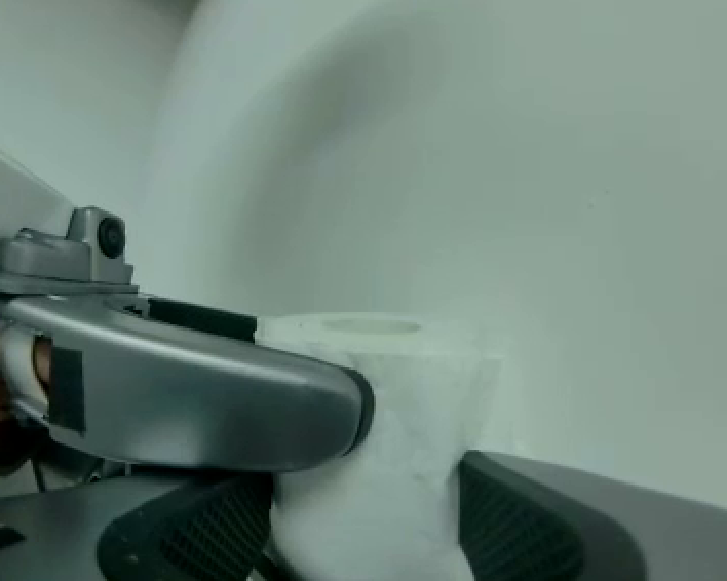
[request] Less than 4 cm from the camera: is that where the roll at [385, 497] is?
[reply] no
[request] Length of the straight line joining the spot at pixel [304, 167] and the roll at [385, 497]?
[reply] approximately 25.7 cm
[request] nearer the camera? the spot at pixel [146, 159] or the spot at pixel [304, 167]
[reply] the spot at pixel [304, 167]
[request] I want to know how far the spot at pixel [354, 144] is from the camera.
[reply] approximately 22.6 cm
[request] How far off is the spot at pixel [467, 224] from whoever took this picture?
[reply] approximately 16.3 cm
